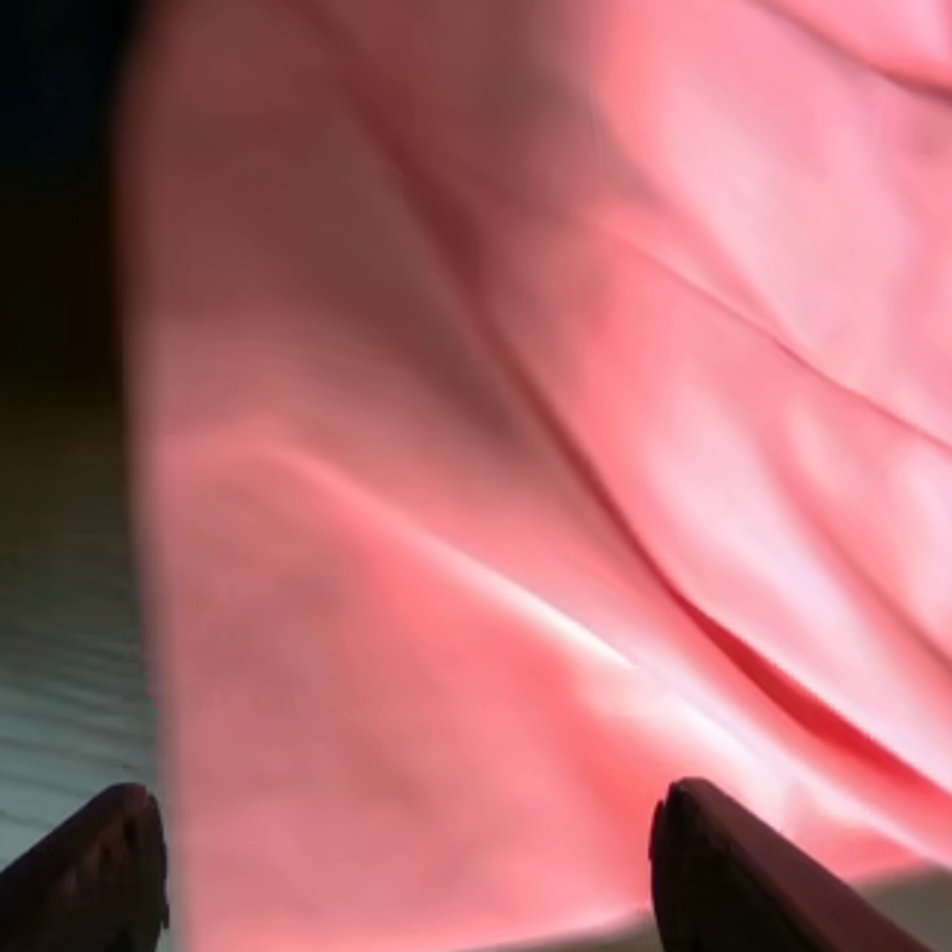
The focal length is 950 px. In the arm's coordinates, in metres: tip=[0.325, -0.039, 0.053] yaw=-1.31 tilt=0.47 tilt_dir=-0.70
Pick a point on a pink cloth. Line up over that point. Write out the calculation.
Pink cloth: at (737, 331)
Spot straight below the gripper: (249, 626)
Offset right in the image: about 0.093 m
Offset up in the image: about 0.048 m
Image right, in the arm's axes = (cos(yaw), sin(yaw)) = (cos(-1.31), sin(-1.31)) = (0.258, -0.966)
Image up, in the arm's axes = (-sin(yaw), cos(yaw)) = (0.966, 0.258)
Move = offset right * image right + offset up * image up = 0.093 * (0.258, -0.966) + 0.048 * (0.966, 0.258) = (0.070, -0.077) m
Target = tip + move = (0.325, -0.039) + (0.070, -0.077) = (0.395, -0.116) m
Distance to move = sqrt(0.070^2 + (-0.077)^2) = 0.104 m
Lined up before moving (within 0.02 m)? 0.104 >= 0.02, so no
